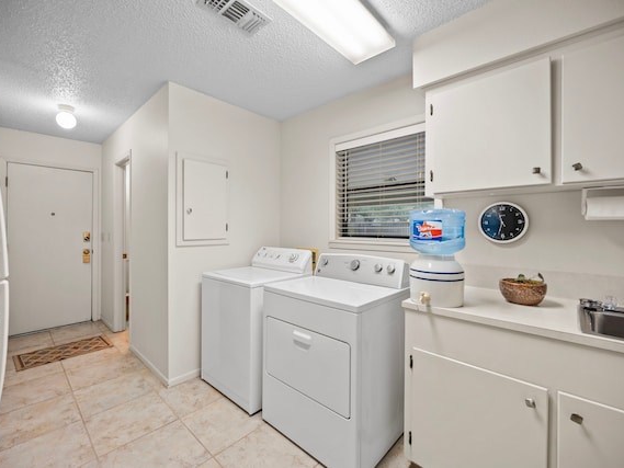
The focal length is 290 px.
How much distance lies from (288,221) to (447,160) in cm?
176

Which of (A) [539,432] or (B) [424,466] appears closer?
(A) [539,432]

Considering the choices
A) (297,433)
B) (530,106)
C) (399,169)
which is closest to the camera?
(530,106)

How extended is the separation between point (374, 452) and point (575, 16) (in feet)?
7.67

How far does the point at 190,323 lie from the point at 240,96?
80.6 inches

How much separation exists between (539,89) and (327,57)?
1.25 meters

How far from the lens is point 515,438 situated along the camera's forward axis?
4.14ft

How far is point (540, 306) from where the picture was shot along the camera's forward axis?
4.92 feet

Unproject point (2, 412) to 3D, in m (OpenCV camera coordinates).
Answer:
(-2.19, 1.26, 1.95)

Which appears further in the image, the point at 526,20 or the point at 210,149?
the point at 210,149

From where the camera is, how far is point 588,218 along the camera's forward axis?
1.40 meters

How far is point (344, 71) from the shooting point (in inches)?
85.6

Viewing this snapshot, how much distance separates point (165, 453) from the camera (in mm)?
1651

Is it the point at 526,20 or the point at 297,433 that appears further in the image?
the point at 297,433

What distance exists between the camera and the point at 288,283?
2057mm

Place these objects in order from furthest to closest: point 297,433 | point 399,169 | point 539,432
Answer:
point 399,169 > point 297,433 > point 539,432

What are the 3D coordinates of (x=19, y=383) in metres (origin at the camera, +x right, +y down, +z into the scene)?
(-2.48, 1.26, 2.33)

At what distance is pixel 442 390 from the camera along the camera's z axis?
4.75ft

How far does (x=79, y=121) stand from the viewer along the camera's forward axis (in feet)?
10.1

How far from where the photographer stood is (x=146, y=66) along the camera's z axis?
205 cm

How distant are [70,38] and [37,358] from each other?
2.94m

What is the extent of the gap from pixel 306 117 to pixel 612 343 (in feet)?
8.77

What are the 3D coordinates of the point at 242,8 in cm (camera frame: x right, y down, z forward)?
(-37, -120, 151)
